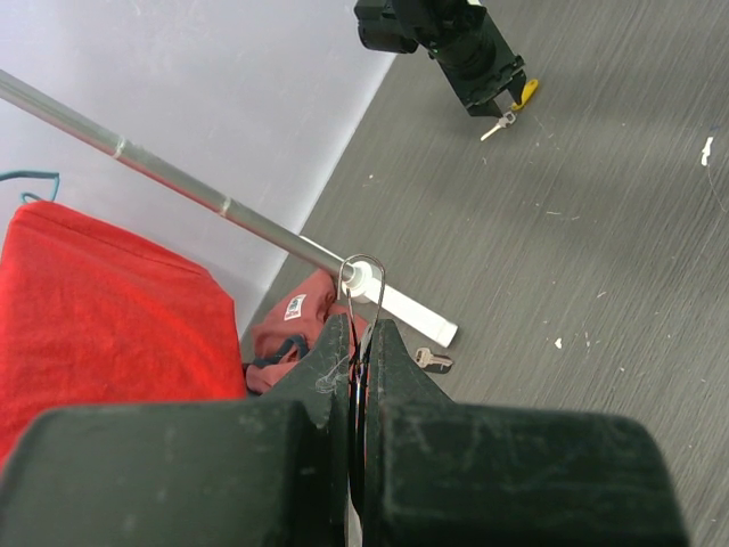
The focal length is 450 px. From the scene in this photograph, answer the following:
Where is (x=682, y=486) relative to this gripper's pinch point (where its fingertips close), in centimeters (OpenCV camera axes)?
(25.7, 15.2, 20.4)

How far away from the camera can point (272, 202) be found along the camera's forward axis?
2.635 ft

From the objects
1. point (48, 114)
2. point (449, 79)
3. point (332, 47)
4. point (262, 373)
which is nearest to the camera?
point (48, 114)

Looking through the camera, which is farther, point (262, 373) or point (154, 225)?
point (154, 225)

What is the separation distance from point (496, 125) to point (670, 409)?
0.406 m

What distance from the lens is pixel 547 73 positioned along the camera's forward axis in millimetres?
589

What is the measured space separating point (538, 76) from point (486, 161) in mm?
132

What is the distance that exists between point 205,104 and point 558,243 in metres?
0.549

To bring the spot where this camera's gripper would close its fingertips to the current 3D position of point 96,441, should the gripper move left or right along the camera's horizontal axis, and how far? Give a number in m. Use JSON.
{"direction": "left", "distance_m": 0.018}

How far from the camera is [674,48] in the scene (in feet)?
1.605

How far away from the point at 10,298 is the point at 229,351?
22.8 centimetres

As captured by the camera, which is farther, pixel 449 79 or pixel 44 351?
pixel 449 79

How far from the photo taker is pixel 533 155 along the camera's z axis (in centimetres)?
55.8

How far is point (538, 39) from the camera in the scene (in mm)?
621

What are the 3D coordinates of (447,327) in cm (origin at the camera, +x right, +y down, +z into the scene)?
(9.6, 6.1, 52.4)

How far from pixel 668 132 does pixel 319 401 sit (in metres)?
0.530

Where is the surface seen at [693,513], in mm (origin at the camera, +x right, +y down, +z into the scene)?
(256, 186, 345)

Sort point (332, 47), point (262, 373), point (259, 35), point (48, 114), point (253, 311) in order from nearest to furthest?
1. point (48, 114)
2. point (262, 373)
3. point (259, 35)
4. point (332, 47)
5. point (253, 311)

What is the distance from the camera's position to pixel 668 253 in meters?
0.421

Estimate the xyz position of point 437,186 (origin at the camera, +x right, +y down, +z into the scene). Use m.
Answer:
(0.105, -0.128, 0.644)

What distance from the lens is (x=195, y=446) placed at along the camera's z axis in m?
0.033

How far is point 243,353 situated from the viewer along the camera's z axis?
0.810m

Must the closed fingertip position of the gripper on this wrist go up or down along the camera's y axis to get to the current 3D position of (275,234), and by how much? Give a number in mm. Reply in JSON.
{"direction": "up", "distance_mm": 66}

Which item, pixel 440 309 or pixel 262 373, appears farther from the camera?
pixel 262 373

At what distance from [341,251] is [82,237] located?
0.363 meters

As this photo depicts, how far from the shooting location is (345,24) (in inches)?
30.48

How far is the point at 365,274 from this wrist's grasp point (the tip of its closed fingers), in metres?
0.486
